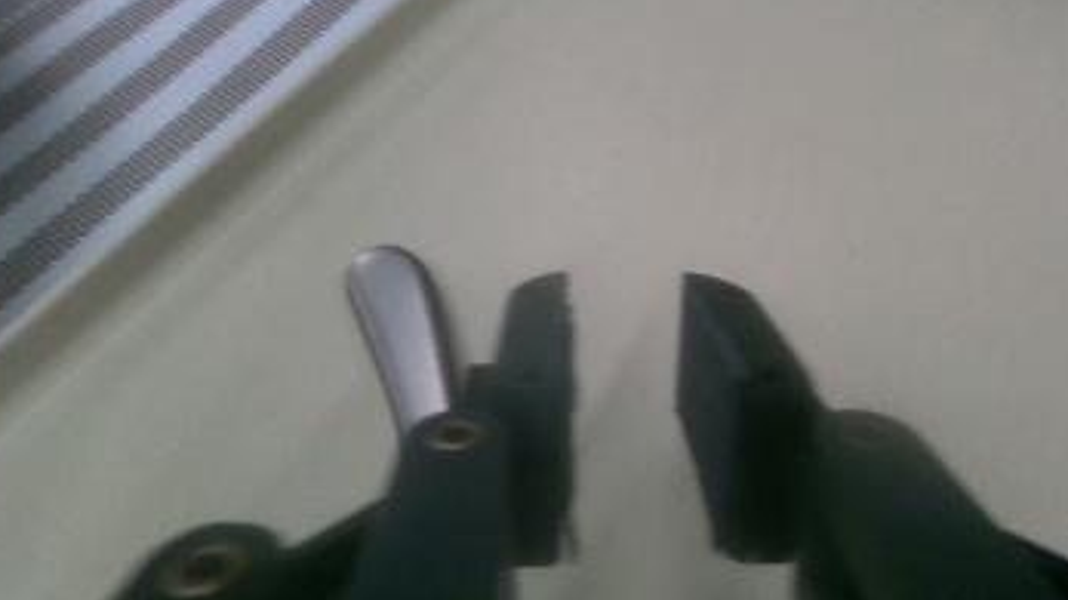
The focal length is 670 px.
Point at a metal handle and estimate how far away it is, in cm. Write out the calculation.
Pixel: (401, 324)
Endpoints: (366, 349), (444, 320)
Size in the image = √((444 − 366)² + (349 − 320)²) = 83 px
Actual size ≈ 1.8 cm
Depth = focal length × actual size ÷ size in the image = 670 × 1.8 ÷ 83 = 14.5 cm
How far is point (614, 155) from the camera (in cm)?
16.8
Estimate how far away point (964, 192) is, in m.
0.165
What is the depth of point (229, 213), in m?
0.156
